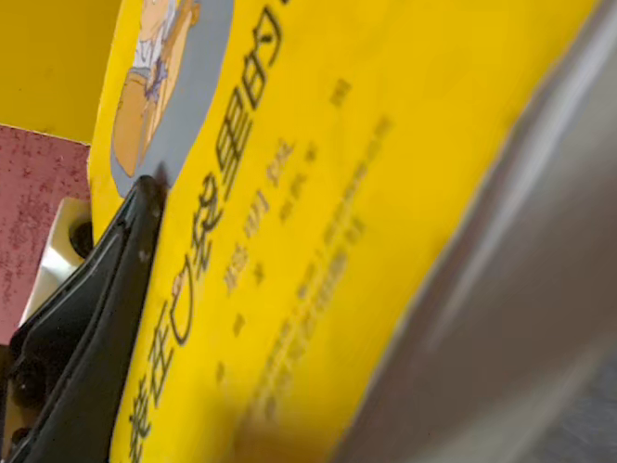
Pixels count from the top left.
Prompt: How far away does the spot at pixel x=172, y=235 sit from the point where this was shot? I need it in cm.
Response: 13.0 centimetres

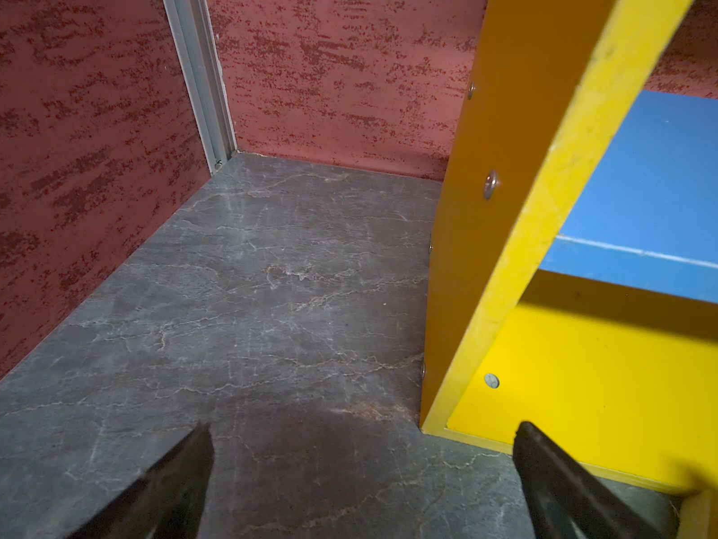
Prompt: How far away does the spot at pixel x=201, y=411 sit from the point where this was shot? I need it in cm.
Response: 18.8 centimetres

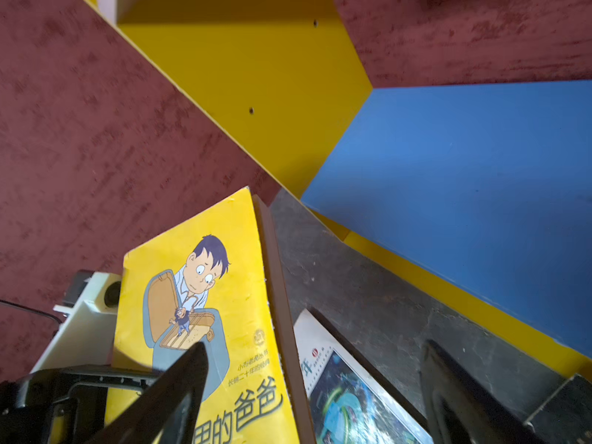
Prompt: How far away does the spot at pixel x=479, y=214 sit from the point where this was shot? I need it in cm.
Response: 20.4 centimetres

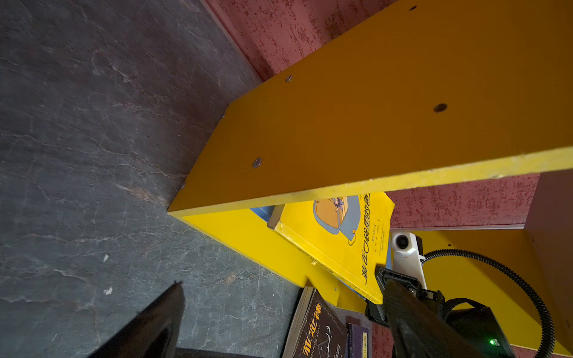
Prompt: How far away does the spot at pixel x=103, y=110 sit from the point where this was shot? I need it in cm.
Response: 20.9 centimetres

